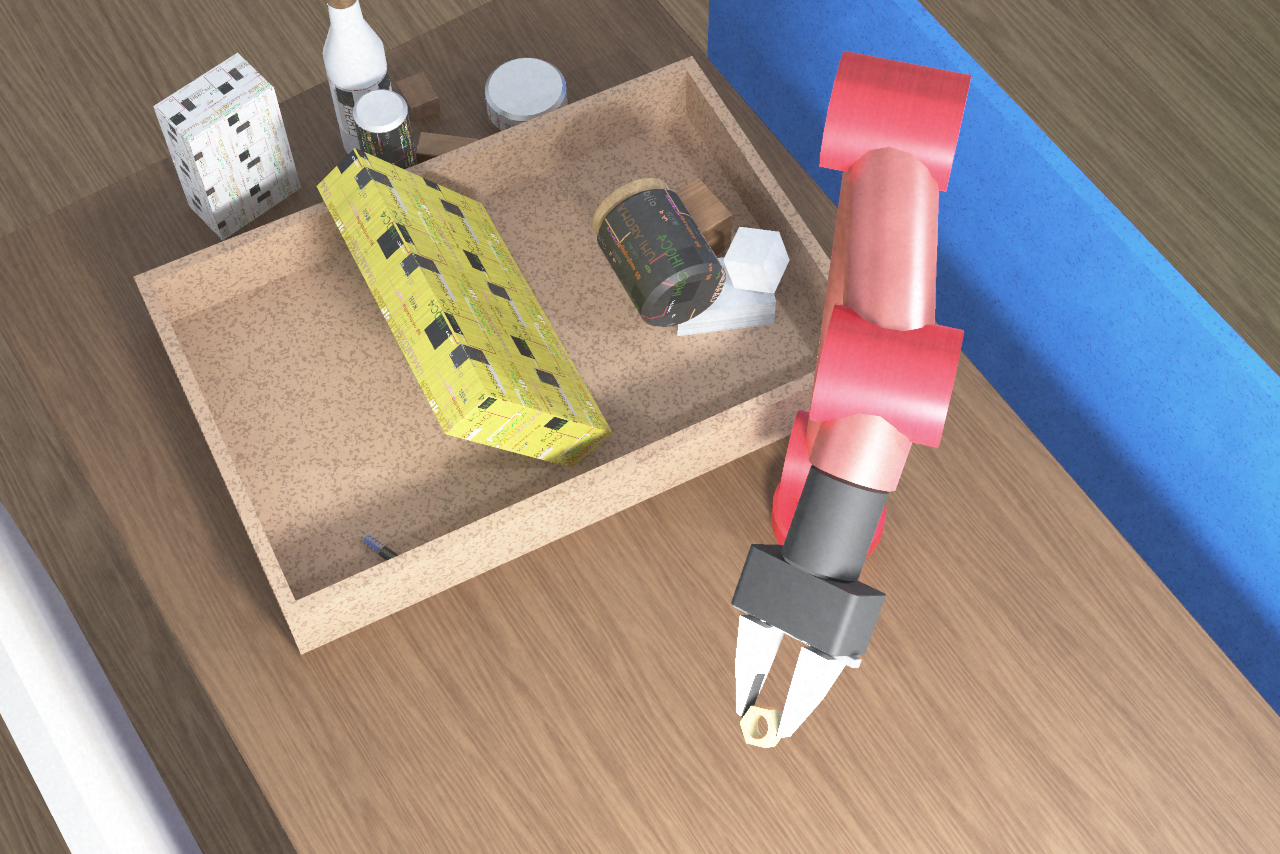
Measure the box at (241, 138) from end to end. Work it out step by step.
Real size ≈ 12.2 cm
Opposite edges: (179, 178), (280, 114)
Apparent size = sqrt((280 - 179)^2 + (178 - 114)^2) = 120 px
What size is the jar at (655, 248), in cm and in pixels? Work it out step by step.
Real size ≈ 14.0 cm
Opposite edges: (619, 187), (695, 315)
Apparent size = sqrt((695 - 619)^2 + (315 - 187)^2) = 149 px
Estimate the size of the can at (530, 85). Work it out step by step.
Real size ≈ 8.6 cm
Opposite edges: (486, 103), (561, 73)
Apparent size = sqrt((561 - 486)^2 + (103 - 73)^2) = 81 px
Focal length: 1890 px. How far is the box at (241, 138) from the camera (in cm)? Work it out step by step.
Distance = focal length * real size / apparent size = 1890 * 12.2 / 120 = 192.2 cm
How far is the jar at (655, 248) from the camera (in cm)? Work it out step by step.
Distance = focal length * real size / apparent size = 1890 * 14.0 / 149 = 177.6 cm
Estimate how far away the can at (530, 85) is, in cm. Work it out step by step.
Distance = focal length * real size / apparent size = 1890 * 8.6 / 81 = 200.7 cm
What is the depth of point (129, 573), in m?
2.52
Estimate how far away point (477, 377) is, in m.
1.61
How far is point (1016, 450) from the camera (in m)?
1.78
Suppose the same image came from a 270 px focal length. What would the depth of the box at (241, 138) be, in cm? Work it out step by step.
Distance = focal length * real size / apparent size = 270 * 12.2 / 120 = 27.4 cm
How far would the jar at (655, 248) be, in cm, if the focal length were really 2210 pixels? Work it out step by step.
Distance = focal length * real size / apparent size = 2210 * 14.0 / 149 = 207.7 cm
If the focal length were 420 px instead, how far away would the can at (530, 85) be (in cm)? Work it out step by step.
Distance = focal length * real size / apparent size = 420 * 8.6 / 81 = 44.6 cm
